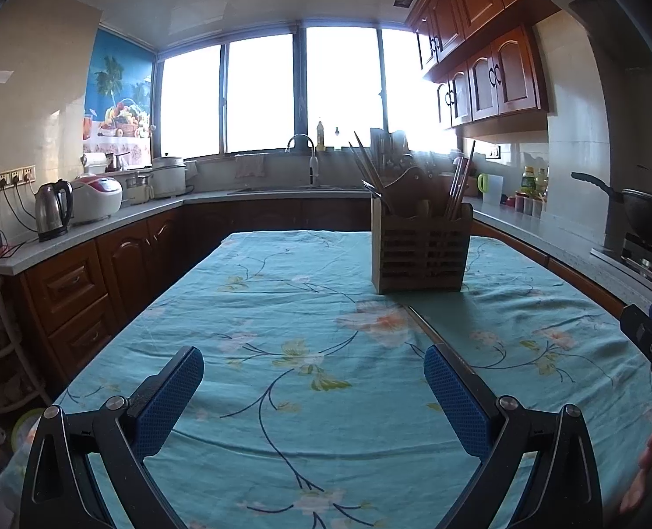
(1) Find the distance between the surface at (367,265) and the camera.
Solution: 19.9 in
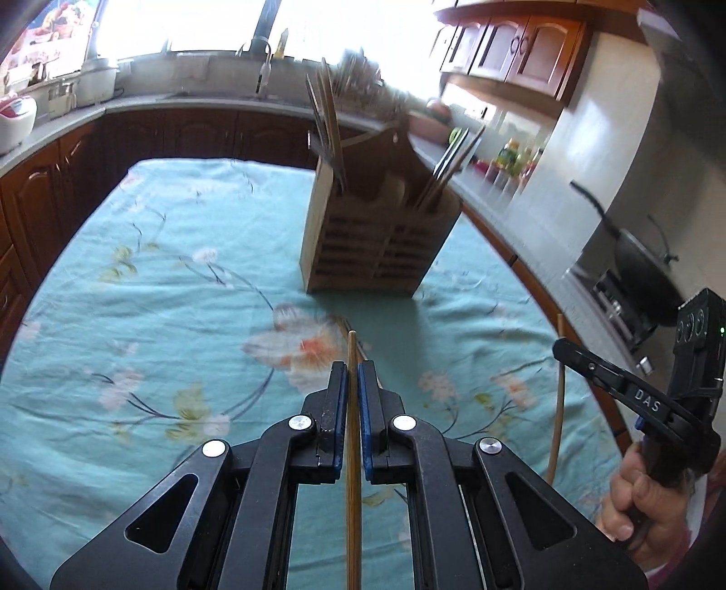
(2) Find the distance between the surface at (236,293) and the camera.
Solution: 10.6 in
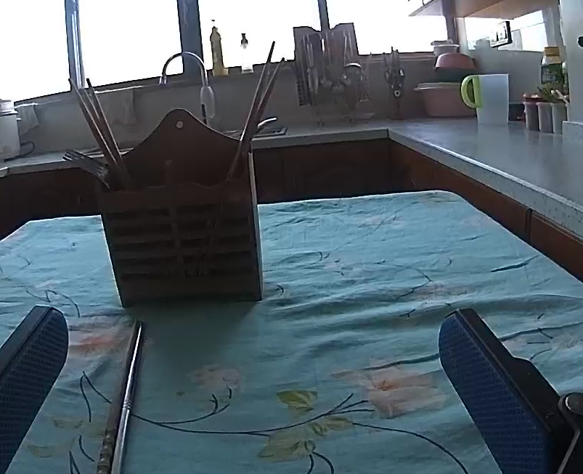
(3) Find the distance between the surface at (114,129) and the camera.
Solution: 76.1 in
